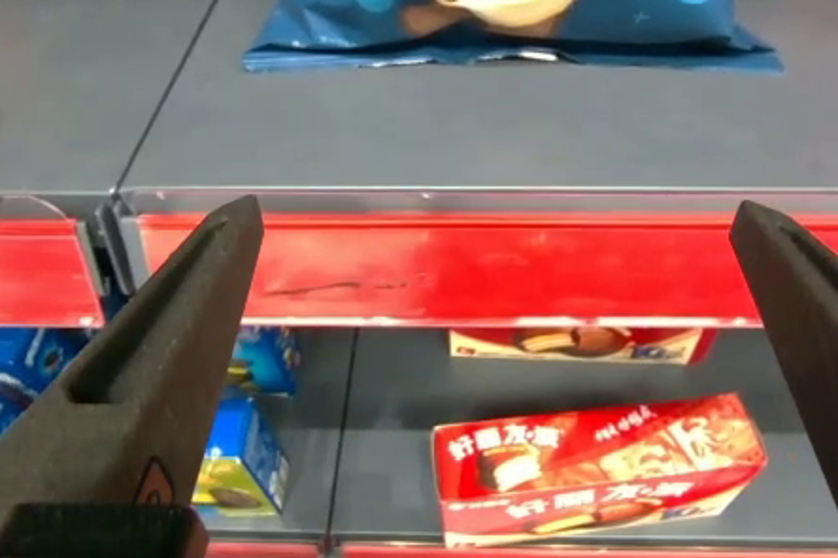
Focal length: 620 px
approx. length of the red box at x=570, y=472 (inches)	9.7
